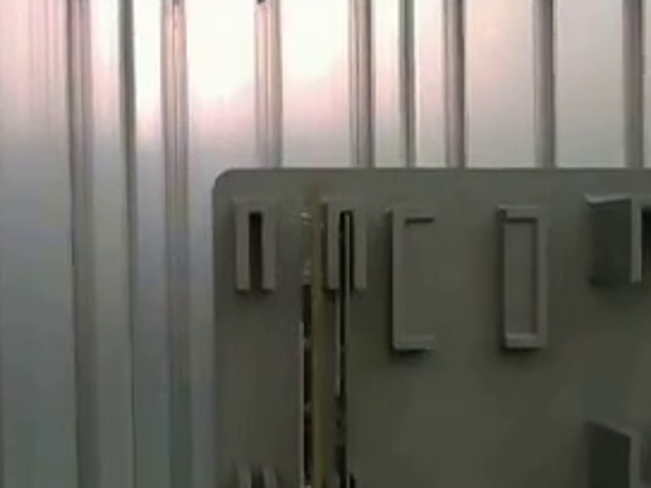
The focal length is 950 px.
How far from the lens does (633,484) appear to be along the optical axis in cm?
37.0

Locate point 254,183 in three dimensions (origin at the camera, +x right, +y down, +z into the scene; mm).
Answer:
(-30, -25, 392)

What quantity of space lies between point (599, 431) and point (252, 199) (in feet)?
0.569

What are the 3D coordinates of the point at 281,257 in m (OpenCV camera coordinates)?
(-0.019, 0.006, 0.392)

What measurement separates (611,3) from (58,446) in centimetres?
30.5

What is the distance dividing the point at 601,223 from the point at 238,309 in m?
0.155

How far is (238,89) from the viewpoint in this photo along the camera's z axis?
401mm

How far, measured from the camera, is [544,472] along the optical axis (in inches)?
15.93

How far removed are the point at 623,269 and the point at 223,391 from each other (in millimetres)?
168

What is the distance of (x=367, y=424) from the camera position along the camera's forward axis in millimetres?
395

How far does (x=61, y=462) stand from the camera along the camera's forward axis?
0.391 meters

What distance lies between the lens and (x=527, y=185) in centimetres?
40.4

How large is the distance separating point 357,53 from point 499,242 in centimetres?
10.1

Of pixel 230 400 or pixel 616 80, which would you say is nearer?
pixel 230 400

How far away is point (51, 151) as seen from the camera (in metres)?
0.392

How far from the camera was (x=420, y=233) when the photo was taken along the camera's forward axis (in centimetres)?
39.2

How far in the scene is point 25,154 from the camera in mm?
391

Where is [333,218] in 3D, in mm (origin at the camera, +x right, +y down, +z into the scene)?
(3, -10, 372)
